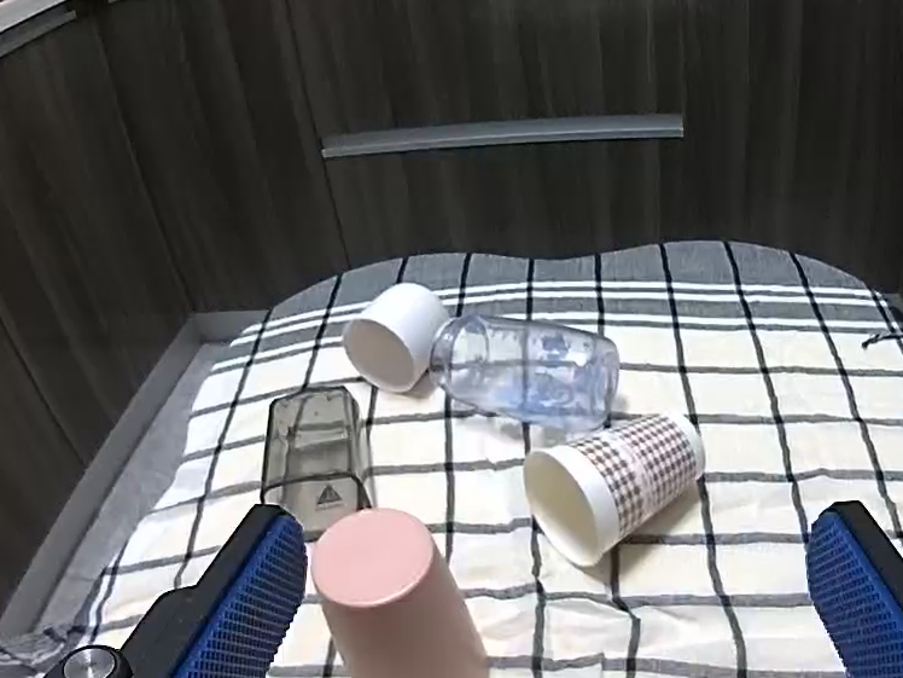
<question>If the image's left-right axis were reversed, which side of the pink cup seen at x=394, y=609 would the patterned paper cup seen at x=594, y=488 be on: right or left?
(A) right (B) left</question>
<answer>B</answer>
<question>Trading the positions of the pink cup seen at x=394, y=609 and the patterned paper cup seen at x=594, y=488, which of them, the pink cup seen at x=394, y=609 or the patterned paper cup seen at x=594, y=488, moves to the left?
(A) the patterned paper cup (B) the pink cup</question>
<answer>A</answer>
